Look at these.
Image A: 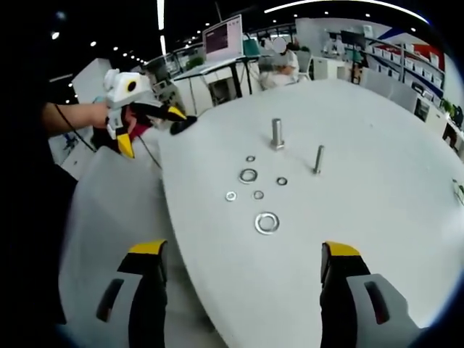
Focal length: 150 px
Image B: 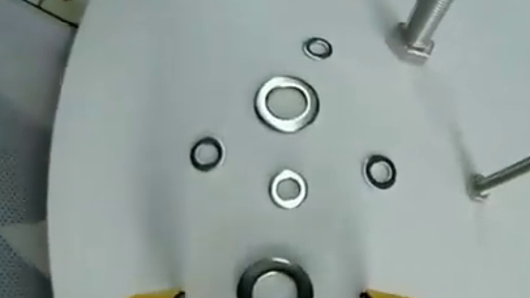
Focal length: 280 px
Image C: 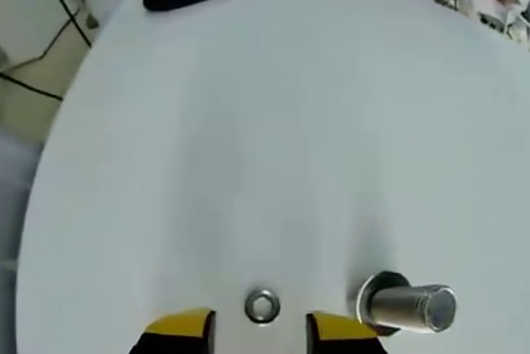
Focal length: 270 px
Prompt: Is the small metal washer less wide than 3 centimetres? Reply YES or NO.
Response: YES

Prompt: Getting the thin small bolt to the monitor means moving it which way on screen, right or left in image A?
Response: left

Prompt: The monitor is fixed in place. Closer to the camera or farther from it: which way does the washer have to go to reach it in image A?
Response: farther

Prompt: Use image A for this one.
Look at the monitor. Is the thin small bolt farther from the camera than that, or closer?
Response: closer

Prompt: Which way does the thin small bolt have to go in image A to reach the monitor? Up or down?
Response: up

